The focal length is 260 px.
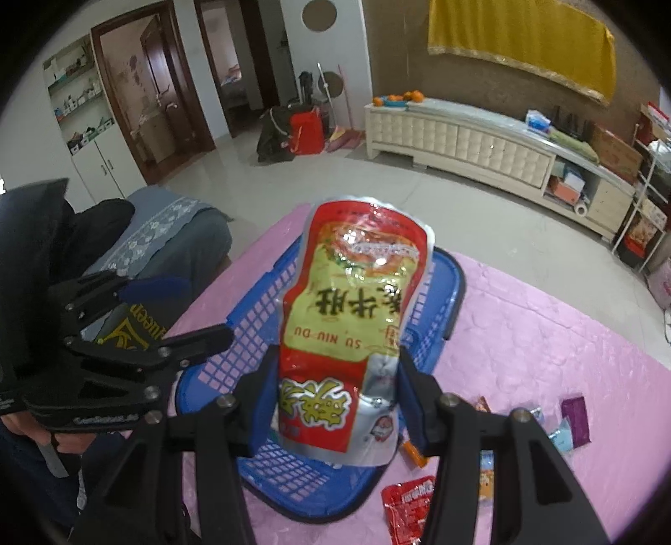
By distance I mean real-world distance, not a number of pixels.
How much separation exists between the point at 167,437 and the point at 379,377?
79mm

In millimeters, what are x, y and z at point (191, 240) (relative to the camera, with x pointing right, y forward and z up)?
(-383, 588, 116)

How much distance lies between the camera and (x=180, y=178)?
6.394ft

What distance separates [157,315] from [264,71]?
3.334 metres

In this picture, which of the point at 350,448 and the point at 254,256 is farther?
the point at 254,256

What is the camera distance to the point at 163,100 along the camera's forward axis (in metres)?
1.877

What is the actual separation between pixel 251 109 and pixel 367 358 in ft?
13.320

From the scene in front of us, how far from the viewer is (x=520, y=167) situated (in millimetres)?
1000

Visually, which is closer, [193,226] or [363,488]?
[363,488]

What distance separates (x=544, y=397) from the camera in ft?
0.757

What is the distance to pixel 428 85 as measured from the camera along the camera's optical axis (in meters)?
1.212

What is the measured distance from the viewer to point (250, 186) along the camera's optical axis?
5.017 ft

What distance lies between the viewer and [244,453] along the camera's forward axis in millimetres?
61

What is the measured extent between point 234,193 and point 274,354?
65.90 inches

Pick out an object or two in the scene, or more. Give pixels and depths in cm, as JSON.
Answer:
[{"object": "red pouch", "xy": [352, 319], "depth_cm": 10.1}]

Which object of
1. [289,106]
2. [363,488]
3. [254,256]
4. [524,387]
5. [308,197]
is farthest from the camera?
[289,106]

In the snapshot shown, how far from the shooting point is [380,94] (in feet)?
4.773

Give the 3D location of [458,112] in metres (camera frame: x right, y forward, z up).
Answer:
(0.631, 1.002, 0.893)
